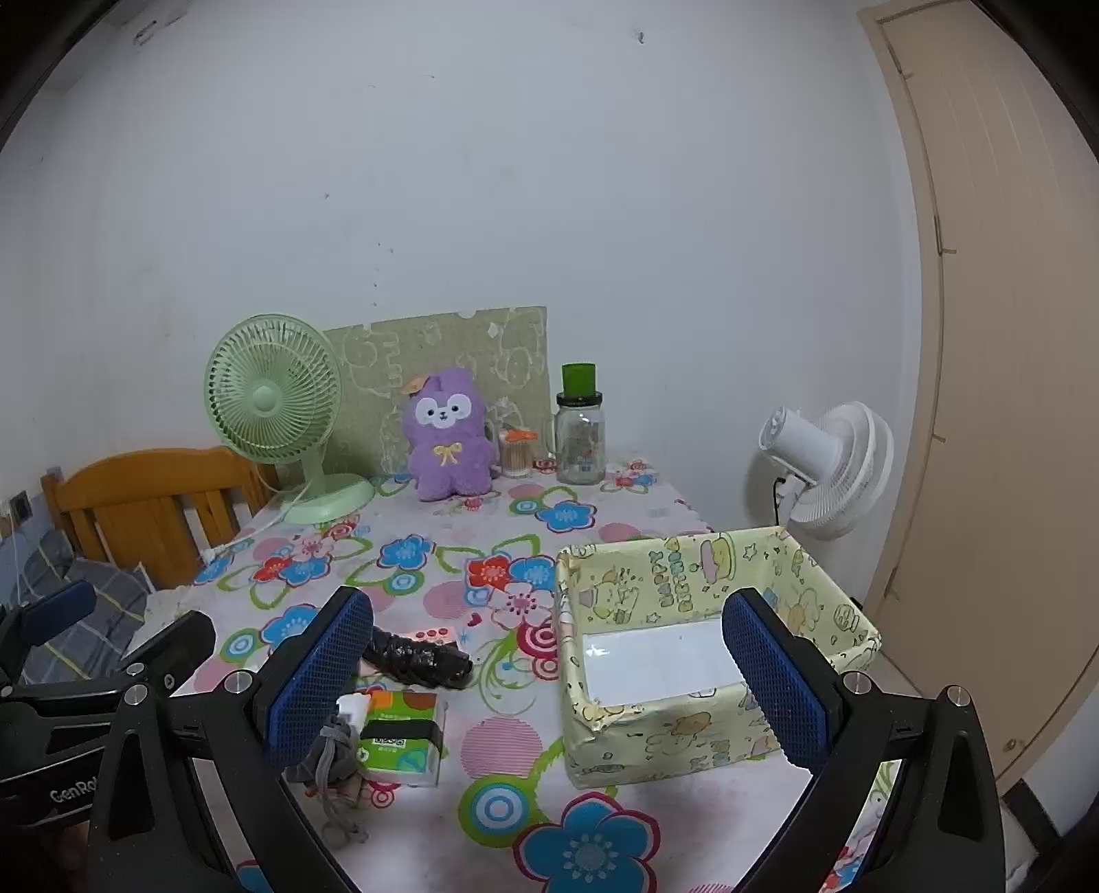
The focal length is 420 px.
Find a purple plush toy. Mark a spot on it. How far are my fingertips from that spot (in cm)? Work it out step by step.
Where the fingertips would meet: pixel (549, 587), depth ≈ 12.9 cm
Purple plush toy: pixel (448, 443), depth ≈ 63.6 cm
Forward = object depth − fingertip depth = 63.6 − 12.9 = 50.7 cm
Right of the fingertips ≈ -15.0 cm
Down from the fingertips ≈ -7.9 cm
Straight-line distance = √(forward² + right² + down²) = √(50.7² + (-15.0)² + (-7.9)²) = 53.5 cm
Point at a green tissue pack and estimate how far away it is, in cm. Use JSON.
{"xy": [402, 739], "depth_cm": 23.0}
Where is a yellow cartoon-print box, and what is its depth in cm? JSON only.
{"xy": [687, 729], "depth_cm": 18.2}
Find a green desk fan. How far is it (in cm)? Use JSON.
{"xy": [275, 402], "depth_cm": 47.3}
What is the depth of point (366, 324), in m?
0.668
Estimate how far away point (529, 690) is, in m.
0.302
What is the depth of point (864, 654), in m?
0.180
